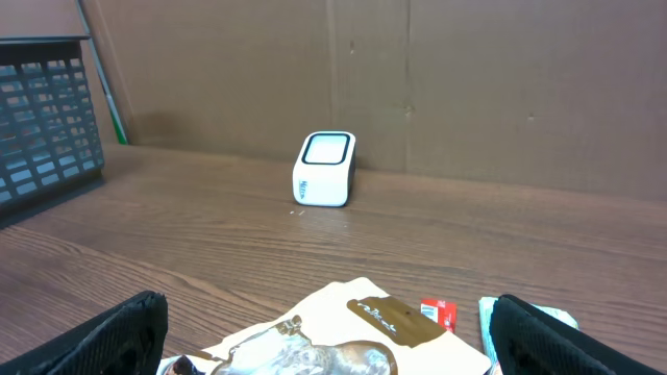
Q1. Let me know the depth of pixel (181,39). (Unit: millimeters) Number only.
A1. 764

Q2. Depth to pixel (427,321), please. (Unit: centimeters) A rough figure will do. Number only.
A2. 31

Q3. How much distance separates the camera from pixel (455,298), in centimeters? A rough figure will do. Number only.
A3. 35

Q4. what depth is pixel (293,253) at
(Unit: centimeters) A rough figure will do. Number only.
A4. 44

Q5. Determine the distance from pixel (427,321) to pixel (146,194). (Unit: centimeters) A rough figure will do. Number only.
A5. 56

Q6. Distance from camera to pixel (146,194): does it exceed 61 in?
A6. no

